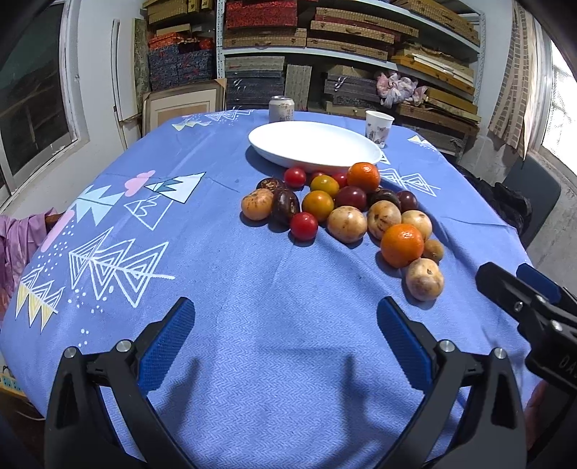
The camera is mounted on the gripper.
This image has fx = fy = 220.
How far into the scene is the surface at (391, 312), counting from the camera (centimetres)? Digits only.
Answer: 9.3
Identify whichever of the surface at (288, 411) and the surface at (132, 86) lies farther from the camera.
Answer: surface at (132, 86)
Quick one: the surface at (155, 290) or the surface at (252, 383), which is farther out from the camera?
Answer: surface at (155, 290)
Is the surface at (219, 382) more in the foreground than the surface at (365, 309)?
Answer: yes
